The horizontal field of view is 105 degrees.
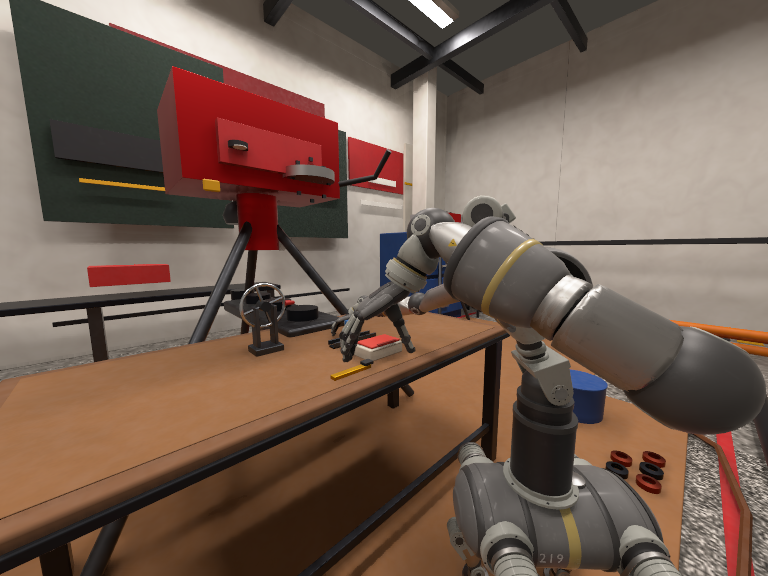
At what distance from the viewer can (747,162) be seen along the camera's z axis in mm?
4204

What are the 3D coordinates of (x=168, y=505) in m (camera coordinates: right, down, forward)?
(-1.046, 1.056, 1.419)

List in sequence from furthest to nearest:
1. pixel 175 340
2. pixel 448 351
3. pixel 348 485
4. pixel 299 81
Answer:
pixel 299 81 > pixel 175 340 > pixel 348 485 > pixel 448 351

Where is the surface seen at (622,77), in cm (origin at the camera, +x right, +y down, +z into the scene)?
(416.3, -367.4, 510.0)

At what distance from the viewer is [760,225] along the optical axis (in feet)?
13.69

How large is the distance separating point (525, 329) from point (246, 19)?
19.408 ft

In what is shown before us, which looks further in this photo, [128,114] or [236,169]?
[128,114]

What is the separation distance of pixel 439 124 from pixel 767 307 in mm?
6918

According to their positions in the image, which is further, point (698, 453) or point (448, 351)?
point (698, 453)

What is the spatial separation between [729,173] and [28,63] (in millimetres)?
8693

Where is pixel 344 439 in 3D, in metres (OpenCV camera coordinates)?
(-0.257, 0.987, 1.904)

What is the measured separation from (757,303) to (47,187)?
903.9 cm

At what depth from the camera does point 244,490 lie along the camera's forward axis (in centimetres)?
150.5

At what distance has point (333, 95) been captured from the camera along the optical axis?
539.4cm

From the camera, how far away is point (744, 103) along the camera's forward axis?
4.17 metres

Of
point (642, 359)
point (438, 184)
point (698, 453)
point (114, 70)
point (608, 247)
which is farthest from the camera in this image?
point (438, 184)

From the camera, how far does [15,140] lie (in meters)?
2.99

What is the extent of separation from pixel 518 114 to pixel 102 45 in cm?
690.7

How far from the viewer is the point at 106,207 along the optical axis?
3.27 m

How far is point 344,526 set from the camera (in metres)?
1.31

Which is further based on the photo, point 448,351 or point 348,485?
point 348,485

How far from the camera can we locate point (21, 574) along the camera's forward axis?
1120mm

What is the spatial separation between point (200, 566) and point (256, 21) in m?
6.18
